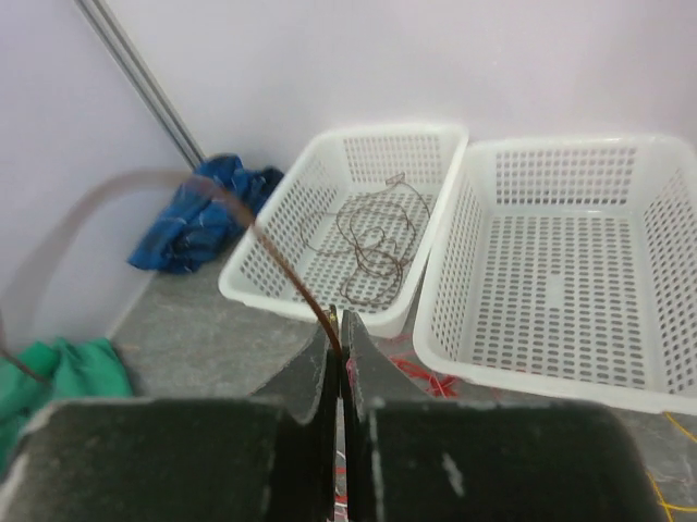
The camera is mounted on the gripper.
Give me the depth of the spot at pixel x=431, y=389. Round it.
Roughly 49 centimeters.

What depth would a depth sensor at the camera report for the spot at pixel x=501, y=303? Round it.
Roughly 52 centimeters.

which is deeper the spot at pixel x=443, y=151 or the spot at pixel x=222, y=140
The spot at pixel x=222, y=140.

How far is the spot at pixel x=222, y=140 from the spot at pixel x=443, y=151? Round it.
Roughly 45 centimeters.

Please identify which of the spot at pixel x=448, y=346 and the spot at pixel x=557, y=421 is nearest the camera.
The spot at pixel x=557, y=421.

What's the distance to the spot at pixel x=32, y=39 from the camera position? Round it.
Roughly 62 centimeters.

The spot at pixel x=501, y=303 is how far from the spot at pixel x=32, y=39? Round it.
Roughly 76 centimeters.

